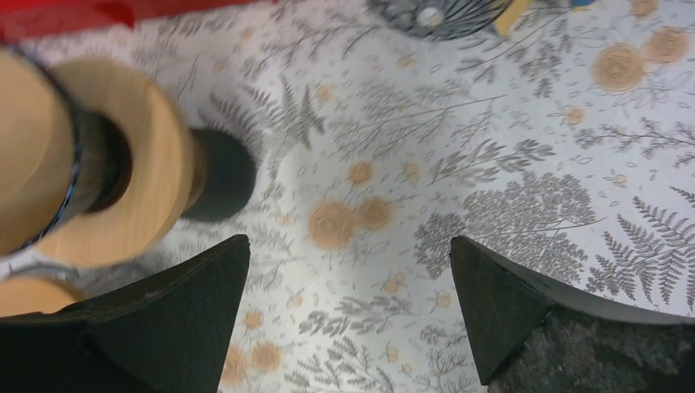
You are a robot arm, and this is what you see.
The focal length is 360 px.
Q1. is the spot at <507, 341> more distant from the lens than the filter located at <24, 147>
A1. No

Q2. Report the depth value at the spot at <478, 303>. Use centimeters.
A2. About 12 cm

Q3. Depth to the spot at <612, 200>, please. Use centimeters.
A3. About 30 cm

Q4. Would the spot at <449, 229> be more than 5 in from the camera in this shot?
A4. Yes

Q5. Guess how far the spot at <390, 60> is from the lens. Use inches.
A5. About 13 in

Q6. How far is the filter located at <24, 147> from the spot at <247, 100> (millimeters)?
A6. About 220 mm

